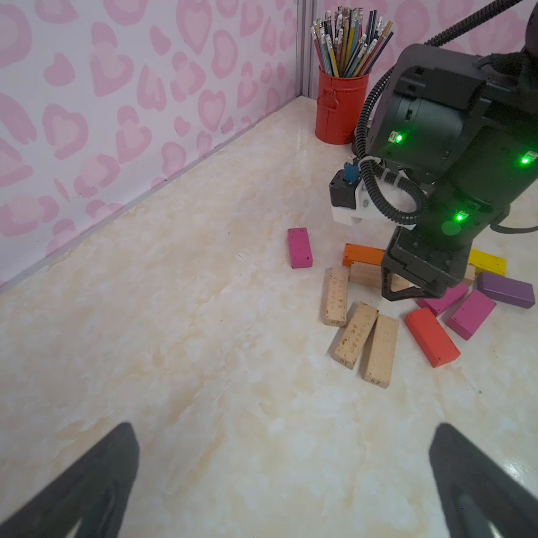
Of the purple block seen at (508, 289) and the red block seen at (431, 336), which is nearer to your fingertips? Reply in plain English. Answer: The red block is nearer.
In the left-right direction, how far is the lone magenta block seen at (300, 248) from the fingers, in centimetres? A rough figure will do. Reply in plain English. Answer: It's 2 cm to the right.
Tell me whether the yellow block seen at (489, 261) is left or right of the end effector. Reply in plain English. Answer: right
Tell me how much farther the gripper must advance to line up with the yellow block seen at (489, 261). I need it in centimetres. A rough figure will do. Reply in plain English. Answer: Looks like 30 cm.
